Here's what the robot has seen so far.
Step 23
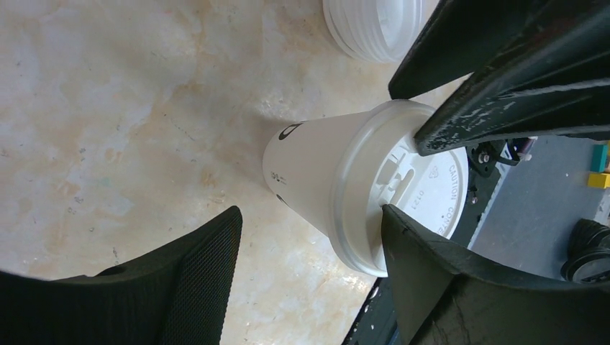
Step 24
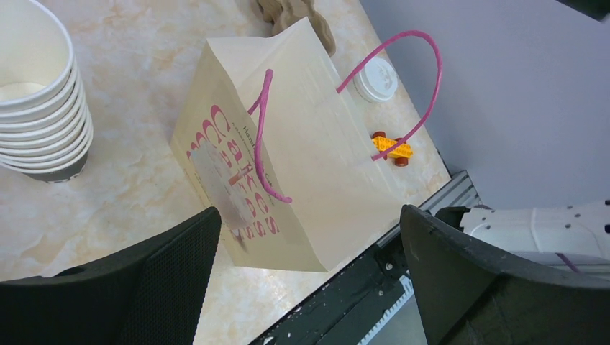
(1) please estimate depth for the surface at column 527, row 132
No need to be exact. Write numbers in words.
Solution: six hundred eighty-seven millimetres
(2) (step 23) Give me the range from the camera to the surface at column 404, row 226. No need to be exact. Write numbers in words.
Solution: one hundred fourteen millimetres
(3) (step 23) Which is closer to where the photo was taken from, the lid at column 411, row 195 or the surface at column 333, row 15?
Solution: the lid at column 411, row 195
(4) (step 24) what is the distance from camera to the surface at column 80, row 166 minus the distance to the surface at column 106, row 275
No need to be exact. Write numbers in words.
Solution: two hundred ninety-six millimetres
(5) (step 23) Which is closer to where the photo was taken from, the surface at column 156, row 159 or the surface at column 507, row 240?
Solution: the surface at column 156, row 159
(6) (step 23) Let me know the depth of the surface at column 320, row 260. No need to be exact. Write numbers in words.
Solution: two hundred seventy-nine millimetres
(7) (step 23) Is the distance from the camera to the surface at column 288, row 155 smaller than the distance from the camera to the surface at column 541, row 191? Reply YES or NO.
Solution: YES
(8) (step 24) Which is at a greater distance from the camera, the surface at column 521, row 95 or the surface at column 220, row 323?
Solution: the surface at column 521, row 95
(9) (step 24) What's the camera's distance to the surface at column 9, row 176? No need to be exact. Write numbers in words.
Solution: three hundred sixty-three millimetres
